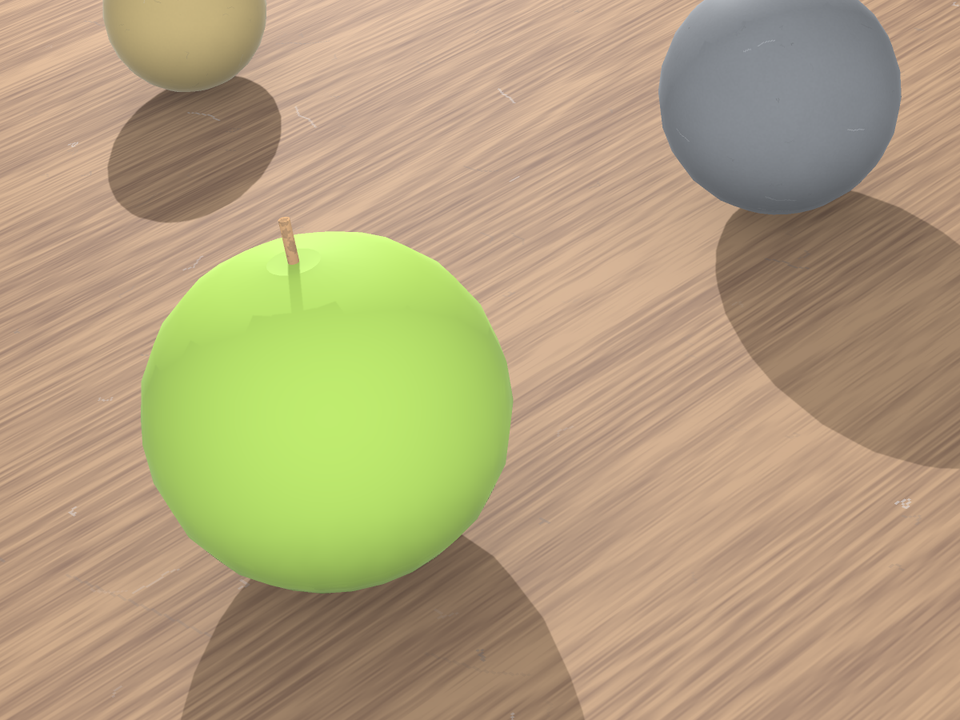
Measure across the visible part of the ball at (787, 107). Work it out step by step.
True size: about 6.4 cm
Edges: (660, 107), (898, 107)
Size in pixels = 898 - 660 = 238 px
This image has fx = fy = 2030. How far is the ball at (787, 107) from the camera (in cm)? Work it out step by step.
Distance = focal length * true size / size in pixels = 2030 * 6.4 / 238 = 54.6 cm
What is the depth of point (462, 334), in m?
0.428
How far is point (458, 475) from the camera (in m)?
0.425
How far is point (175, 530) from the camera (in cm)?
48.6
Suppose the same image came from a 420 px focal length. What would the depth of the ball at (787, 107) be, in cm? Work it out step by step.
Distance = focal length * true size / size in pixels = 420 * 6.4 / 238 = 11.3 cm
